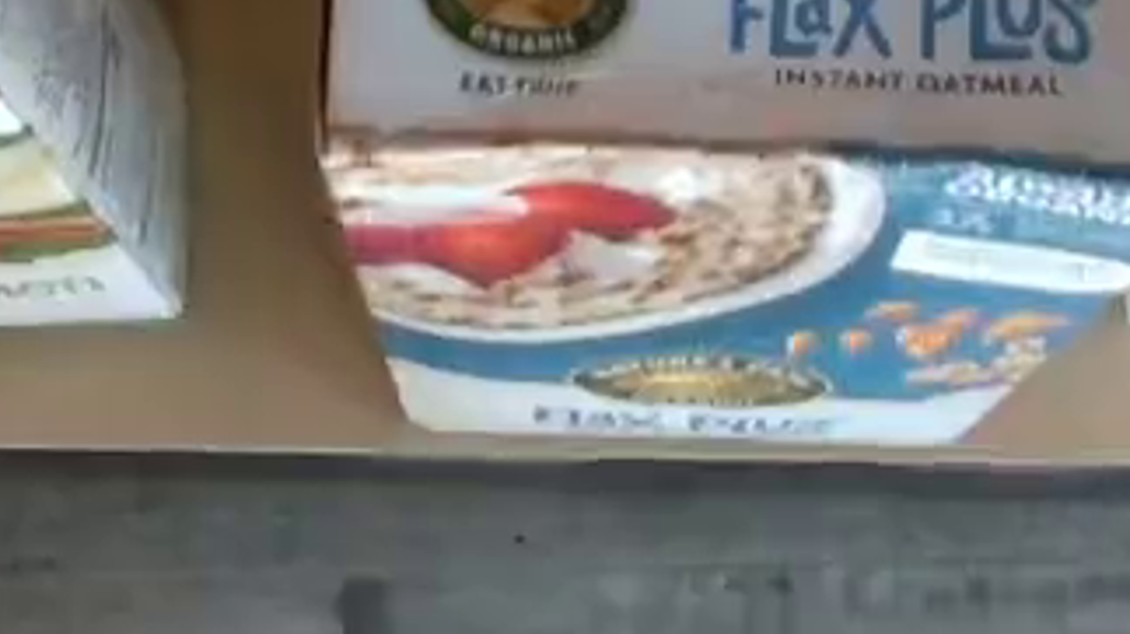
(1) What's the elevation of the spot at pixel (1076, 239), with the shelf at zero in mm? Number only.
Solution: 176
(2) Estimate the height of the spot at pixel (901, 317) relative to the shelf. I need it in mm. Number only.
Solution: 131
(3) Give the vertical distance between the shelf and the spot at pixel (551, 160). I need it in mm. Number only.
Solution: 195
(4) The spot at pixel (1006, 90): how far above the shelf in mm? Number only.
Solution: 198
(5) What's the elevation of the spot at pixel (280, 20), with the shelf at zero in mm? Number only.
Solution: 0
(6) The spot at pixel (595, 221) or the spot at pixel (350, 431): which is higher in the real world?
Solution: spot at pixel (595, 221)
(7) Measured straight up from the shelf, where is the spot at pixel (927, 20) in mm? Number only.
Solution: 197
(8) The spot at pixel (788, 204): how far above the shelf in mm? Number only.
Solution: 175
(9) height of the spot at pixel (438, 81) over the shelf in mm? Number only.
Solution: 200
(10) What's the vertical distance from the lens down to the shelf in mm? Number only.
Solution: 478
